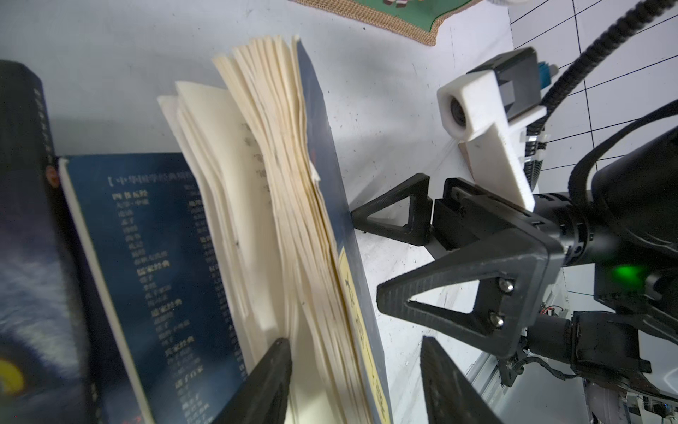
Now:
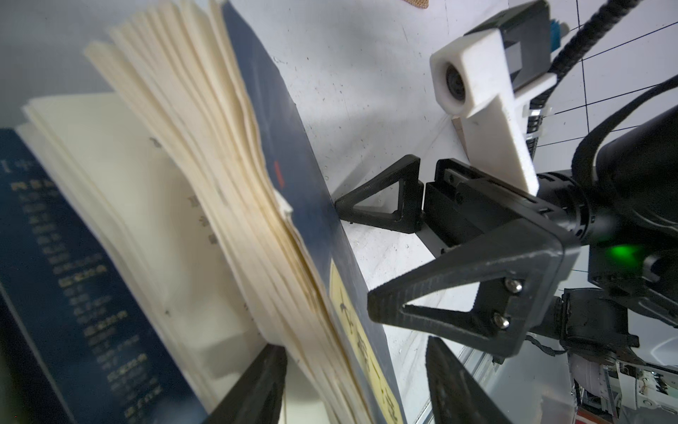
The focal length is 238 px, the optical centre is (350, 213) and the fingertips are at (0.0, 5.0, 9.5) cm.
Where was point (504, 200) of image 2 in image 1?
[501, 213]
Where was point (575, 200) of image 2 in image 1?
[573, 218]
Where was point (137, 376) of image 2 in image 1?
[186, 354]
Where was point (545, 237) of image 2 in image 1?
[532, 243]
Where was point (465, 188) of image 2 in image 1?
[468, 203]
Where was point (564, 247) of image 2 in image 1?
[549, 252]
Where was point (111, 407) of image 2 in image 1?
[166, 376]
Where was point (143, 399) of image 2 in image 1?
[189, 375]
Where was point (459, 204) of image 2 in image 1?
[462, 217]
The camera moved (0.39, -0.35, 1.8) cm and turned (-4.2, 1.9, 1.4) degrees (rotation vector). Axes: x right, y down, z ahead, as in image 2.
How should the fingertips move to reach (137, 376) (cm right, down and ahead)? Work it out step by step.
Same point in image 1: (186, 354)
Lens distortion: small
Corrected for the turn = (186, 354) rotated by (4.2, -1.9, -1.4) degrees = (184, 338)
Disparity in x = 184 - 137 = 47 px
Pixels from centre = 184 - 350 = -166 px
Depth = (focal length × move right - pixels from centre × move ahead) / disparity = (238 × 0.39 - (-166) × 1.8) / 47 = (92.82 - (-298.8)) / 47 = 391.62 / 47 = 8.3 cm
Right of the camera ≈ -7.5 cm
Down from the camera ≈ 5.3 cm
Offset = (right, down, depth) - fingertips = (-7.5, 5.3, 8.3) - (0.0, 5.0, 9.5) = (-7.5, 0.3, -1.2) cm
Between the fingers? no
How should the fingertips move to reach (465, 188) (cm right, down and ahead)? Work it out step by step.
Same point in image 1: (468, 203)
Lens distortion: small
Corrected for the turn = (468, 203) rotated by (4.2, -1.9, -1.4) degrees = (459, 183)
Disparity in x = 459 - 465 = -6 px, too small to triangulate
Estimated depth ≈ 14.7 cm
Right of the camera = (x - centre x) × depth / focal length = (465 - 350) × 14.7 / 238 = 7.1 cm
Down from the camera = (y - centre y) × depth / focal length = (188 - 213) × 14.7 / 238 = -1.5 cm
Offset = (right, down, depth) - fingertips = (7.1, -1.5, 14.7) - (0.0, 5.0, 9.5) = (7.1, -6.5, 5.2) cm
Between the fingers? no
